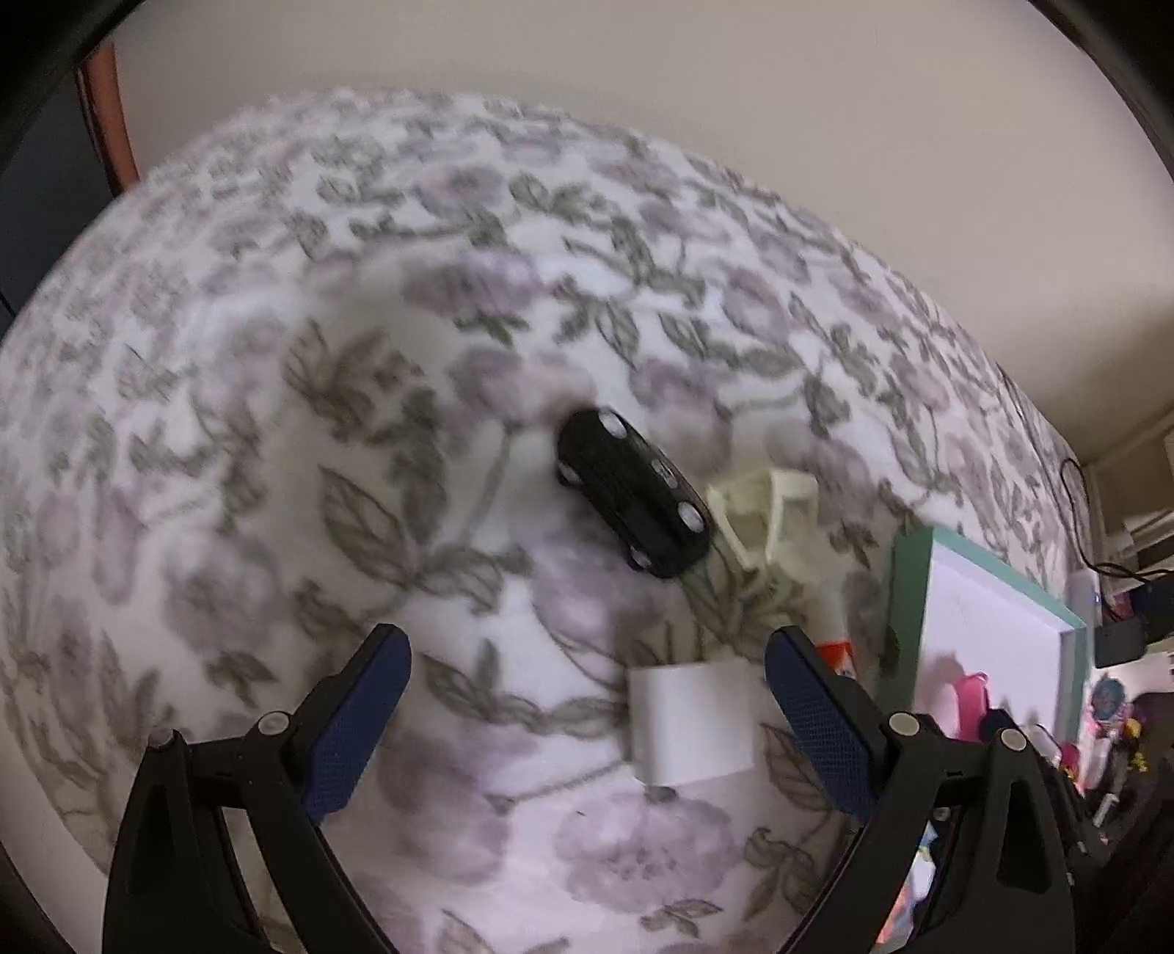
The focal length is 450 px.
The white block at column 690, row 713 lies at roughly 13.4 centimeters from the camera.
Between the white block at column 690, row 713 and the floral blanket at column 287, row 392, the distance is 21.5 centimeters.
Edge to edge, the small black toy car spans 3.4 centimeters.
Seen from the camera, the small black toy car lies at a depth of 16.1 centimeters.
